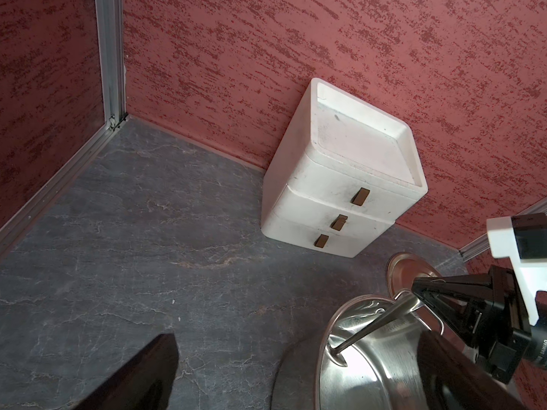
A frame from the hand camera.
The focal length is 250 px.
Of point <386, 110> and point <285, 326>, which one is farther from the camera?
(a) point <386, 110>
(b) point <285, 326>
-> a
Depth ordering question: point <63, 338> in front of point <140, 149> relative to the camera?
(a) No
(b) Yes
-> b
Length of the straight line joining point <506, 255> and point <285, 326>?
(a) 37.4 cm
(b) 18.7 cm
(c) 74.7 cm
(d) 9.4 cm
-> a
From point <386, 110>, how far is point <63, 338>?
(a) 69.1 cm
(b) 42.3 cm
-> a
